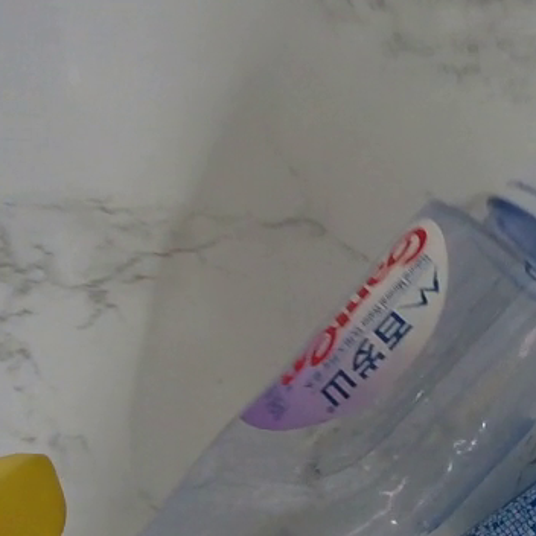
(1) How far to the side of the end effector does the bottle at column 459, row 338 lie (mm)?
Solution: 21mm to the right.
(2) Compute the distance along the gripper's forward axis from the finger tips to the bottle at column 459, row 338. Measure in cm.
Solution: Estimated 3.9cm.
